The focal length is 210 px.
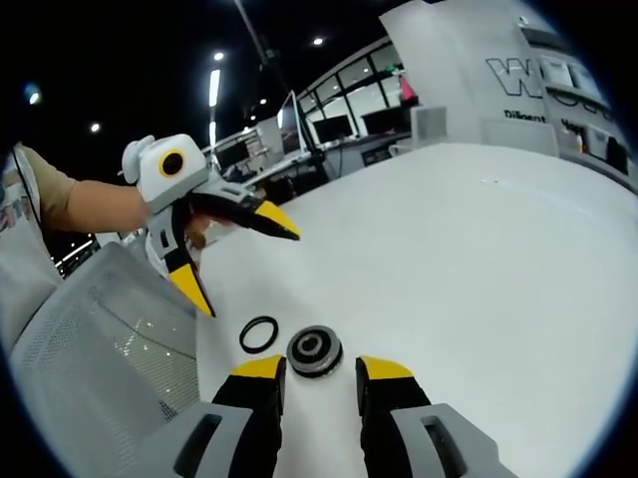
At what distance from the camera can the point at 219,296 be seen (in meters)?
0.288

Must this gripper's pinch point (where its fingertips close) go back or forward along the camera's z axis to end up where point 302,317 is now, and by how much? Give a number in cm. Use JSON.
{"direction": "forward", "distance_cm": 8.0}

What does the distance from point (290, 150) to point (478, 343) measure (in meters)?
0.831

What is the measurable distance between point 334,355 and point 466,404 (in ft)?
0.334

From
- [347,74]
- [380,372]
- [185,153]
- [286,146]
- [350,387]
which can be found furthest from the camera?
[347,74]

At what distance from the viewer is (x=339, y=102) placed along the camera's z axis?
3.239 metres

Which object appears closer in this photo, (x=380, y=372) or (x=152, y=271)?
(x=380, y=372)

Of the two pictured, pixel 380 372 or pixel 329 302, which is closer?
pixel 380 372

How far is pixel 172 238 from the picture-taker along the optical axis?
157 millimetres

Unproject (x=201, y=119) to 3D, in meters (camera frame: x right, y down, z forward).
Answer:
(-2.204, -2.477, 2.854)

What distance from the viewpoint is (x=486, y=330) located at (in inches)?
4.69

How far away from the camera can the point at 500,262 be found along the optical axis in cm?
16.4

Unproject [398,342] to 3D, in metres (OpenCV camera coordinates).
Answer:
(0.060, 0.069, 0.147)

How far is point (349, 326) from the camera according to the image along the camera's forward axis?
17.7 centimetres

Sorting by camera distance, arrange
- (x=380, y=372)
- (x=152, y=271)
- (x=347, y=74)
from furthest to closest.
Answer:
(x=347, y=74) → (x=152, y=271) → (x=380, y=372)

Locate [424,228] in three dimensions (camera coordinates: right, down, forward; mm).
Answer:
(142, -34, 267)

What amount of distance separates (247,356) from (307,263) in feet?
0.490

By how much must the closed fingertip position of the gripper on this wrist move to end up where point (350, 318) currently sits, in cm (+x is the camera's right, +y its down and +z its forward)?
(2.2, -0.2, 5.9)

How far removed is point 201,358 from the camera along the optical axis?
187 millimetres

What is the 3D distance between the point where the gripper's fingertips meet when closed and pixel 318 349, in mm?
20

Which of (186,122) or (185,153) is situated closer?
(185,153)

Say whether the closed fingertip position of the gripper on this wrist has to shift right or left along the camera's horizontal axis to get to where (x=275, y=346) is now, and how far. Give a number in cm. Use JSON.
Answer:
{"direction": "left", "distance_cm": 4.7}

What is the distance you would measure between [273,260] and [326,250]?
0.089 m

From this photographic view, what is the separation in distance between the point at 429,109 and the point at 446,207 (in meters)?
1.437

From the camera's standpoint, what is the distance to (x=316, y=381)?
13.9cm

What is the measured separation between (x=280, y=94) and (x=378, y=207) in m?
4.344

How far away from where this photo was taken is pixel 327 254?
0.293m
